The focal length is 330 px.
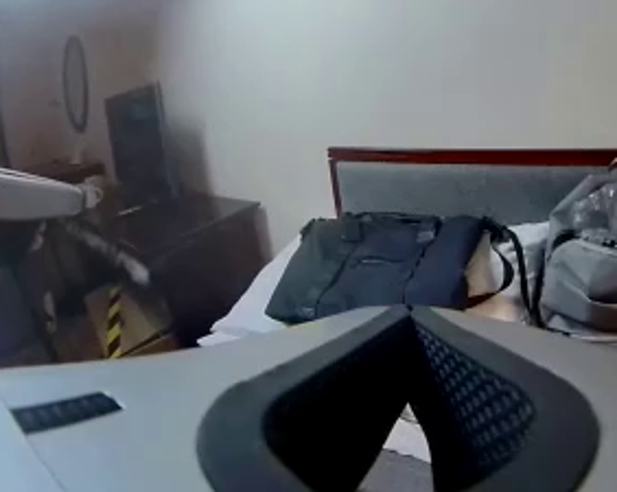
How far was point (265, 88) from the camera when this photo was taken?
103.1 cm

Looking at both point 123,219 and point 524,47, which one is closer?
point 524,47

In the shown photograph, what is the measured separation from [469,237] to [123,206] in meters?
1.345

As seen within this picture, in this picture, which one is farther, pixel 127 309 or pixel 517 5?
pixel 127 309

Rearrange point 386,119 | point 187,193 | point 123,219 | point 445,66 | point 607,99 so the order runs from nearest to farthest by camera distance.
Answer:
point 607,99 < point 445,66 < point 386,119 < point 123,219 < point 187,193

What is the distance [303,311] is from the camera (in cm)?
70.3

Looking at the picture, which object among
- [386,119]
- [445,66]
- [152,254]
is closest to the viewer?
[445,66]

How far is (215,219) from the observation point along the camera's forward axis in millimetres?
1176

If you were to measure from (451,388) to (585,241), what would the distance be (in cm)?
47.3

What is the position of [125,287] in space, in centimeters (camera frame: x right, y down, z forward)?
(-83.0, 21.6, 156.3)

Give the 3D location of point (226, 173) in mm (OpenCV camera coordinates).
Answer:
(-338, -278, 1364)

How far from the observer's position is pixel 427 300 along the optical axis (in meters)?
0.543

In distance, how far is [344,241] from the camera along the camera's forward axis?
820 millimetres

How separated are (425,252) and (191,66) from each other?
1229mm

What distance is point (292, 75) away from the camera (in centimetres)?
93.5

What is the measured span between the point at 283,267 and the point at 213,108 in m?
0.755

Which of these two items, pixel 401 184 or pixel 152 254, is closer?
pixel 401 184

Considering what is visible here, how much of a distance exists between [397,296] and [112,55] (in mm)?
2270

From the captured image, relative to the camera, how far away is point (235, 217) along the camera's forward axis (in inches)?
48.37

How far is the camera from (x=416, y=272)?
60.5cm

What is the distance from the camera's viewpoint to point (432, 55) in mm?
640

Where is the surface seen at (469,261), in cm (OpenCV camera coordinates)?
(28.1, 3.9, 55.9)

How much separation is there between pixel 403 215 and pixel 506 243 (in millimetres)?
277
